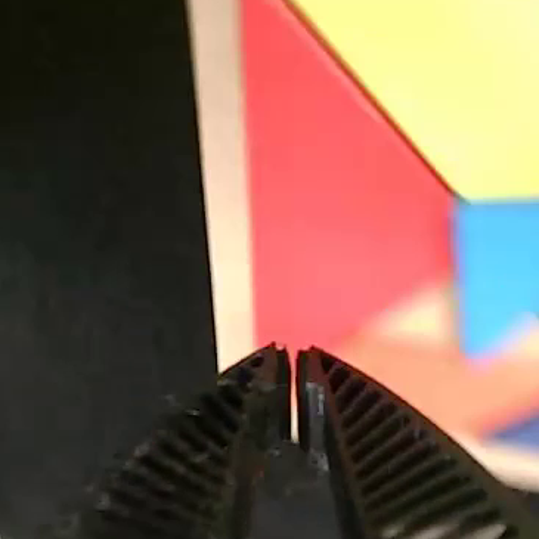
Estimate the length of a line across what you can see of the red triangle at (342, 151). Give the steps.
True size ≈ 3.2 cm
Edge pixels: (247, 155), (414, 149)
Size in the image = √((414 - 247)² + (155 - 149)²) = 167 px
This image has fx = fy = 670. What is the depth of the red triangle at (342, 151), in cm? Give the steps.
Distance from the camera = focal length × true size / size in the image = 670 × 3.2 / 167 = 12.8 cm
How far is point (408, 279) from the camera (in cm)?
13.8
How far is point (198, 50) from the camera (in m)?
0.120
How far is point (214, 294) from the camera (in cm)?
14.9
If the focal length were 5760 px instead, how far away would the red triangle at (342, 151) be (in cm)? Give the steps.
Distance from the camera = focal length × true size / size in the image = 5760 × 3.2 / 167 = 110.4 cm
